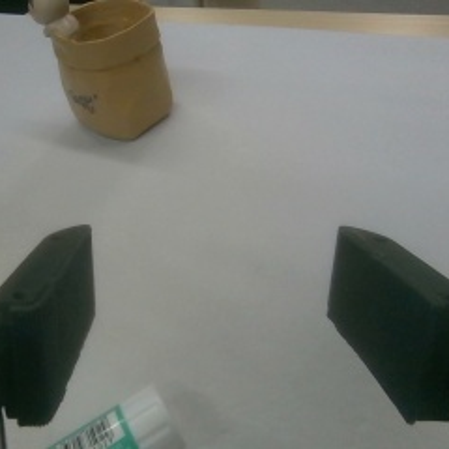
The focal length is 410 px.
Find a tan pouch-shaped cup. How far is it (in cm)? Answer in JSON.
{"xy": [111, 58], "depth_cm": 26.1}
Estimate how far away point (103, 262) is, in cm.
22.9
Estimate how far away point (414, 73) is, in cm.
30.5
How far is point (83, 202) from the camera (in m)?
0.268
